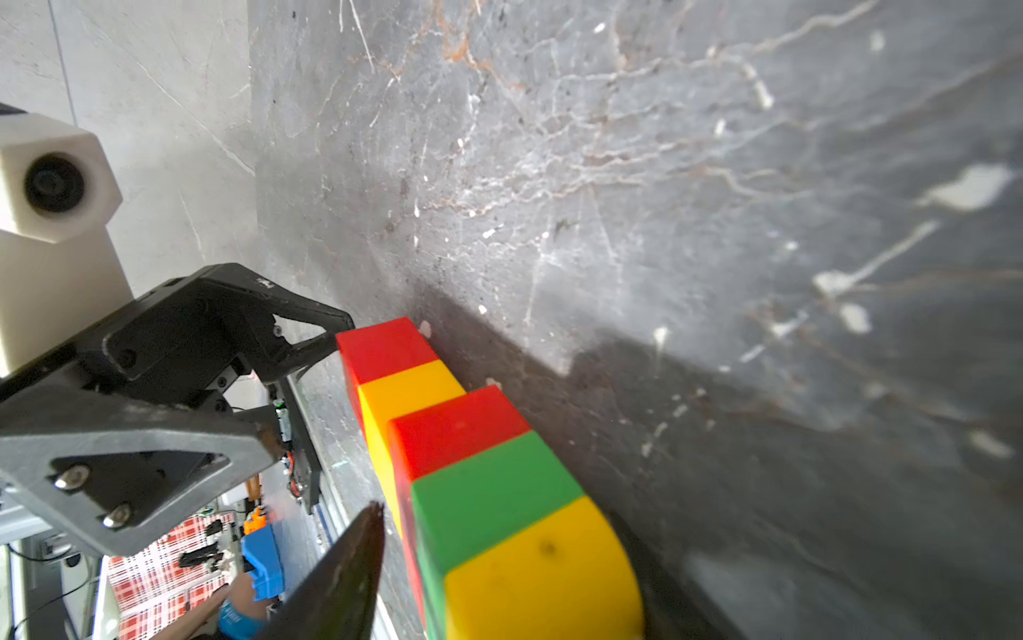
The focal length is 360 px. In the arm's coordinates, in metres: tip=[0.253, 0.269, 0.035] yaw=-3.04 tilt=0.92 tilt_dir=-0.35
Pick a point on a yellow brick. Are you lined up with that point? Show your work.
Yellow brick: pixel (552, 585)
Spot straight below the gripper: (564, 487)
Offset right in the picture ≈ 0.030 m (as if seen from straight overhead; perspective puts the point's pixel left of the landing spot)
Offset up in the picture ≈ 0.012 m (as if seen from straight overhead; perspective puts the point's pixel below the landing spot)
Picture right, in the arm's axes = (cos(yaw), sin(yaw)) = (cos(-3.04), sin(-3.04)) = (-0.995, -0.101)
Picture up, in the arm's axes = (-sin(yaw), cos(yaw)) = (0.101, -0.995)
Move = offset right * picture right + offset up * picture up = 0.030 * (-0.995, -0.101) + 0.012 * (0.101, -0.995) = (-0.029, -0.015) m
Target = tip + move = (0.253, 0.269) + (-0.029, -0.015) = (0.224, 0.254) m
Length of the move = sqrt((-0.029)^2 + (-0.015)^2) = 0.033 m
Lined up (within 0.02 m)? 0.033 >= 0.02, so no
